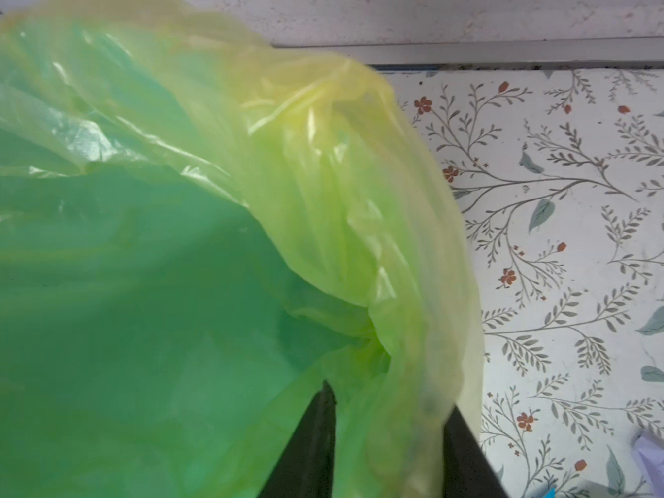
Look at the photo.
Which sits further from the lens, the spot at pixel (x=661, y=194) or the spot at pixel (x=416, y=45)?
the spot at pixel (x=416, y=45)

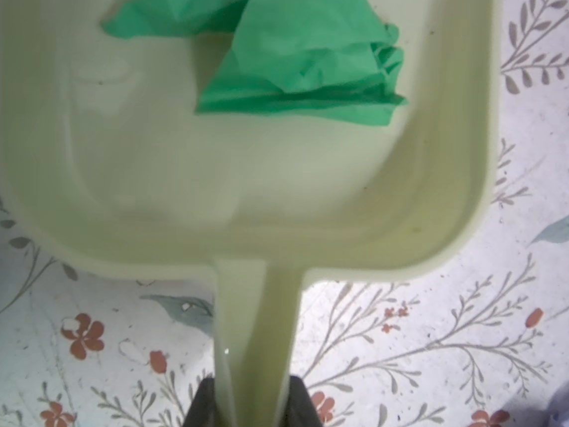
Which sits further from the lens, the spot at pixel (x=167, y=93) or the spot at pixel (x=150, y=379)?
the spot at pixel (x=150, y=379)

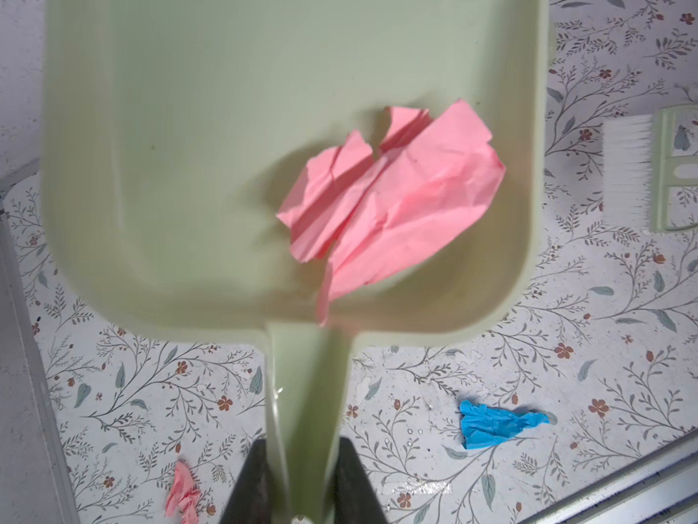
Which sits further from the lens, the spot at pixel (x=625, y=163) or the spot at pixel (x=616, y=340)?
the spot at pixel (x=616, y=340)

